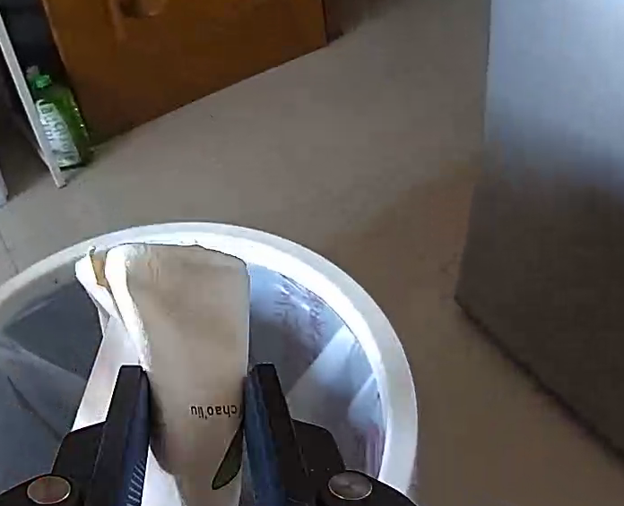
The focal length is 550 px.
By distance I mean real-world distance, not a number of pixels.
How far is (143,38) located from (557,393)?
43.92 inches

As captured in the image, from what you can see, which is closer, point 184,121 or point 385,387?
point 385,387

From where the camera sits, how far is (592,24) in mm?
416

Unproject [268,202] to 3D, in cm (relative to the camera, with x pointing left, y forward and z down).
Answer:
(8.4, 107.3, -9.7)

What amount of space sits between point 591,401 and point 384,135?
30.39 inches

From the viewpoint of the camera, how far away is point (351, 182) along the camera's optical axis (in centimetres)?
110.3

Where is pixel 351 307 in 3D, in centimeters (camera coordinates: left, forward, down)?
(-1.8, 25.1, 2.5)

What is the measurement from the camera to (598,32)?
0.415 m

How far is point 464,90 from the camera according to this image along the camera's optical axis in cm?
137.3

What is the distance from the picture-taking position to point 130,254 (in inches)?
4.73

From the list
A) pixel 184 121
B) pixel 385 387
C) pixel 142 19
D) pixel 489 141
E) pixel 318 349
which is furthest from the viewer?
pixel 184 121

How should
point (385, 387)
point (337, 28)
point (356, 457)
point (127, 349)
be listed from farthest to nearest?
point (337, 28)
point (356, 457)
point (385, 387)
point (127, 349)

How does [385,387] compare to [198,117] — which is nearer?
[385,387]

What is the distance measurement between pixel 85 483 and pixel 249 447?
3.4 cm

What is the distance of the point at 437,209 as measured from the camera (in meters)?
1.033

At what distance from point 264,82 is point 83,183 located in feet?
1.836

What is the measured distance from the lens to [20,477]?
263mm

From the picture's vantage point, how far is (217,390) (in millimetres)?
115

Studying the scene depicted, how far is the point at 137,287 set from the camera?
0.384ft

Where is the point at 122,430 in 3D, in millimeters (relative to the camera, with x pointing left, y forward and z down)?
(32, 89, 31)

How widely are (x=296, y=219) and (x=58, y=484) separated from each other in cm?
96.8

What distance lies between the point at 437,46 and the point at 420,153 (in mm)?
603

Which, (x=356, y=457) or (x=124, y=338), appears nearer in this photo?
(x=124, y=338)
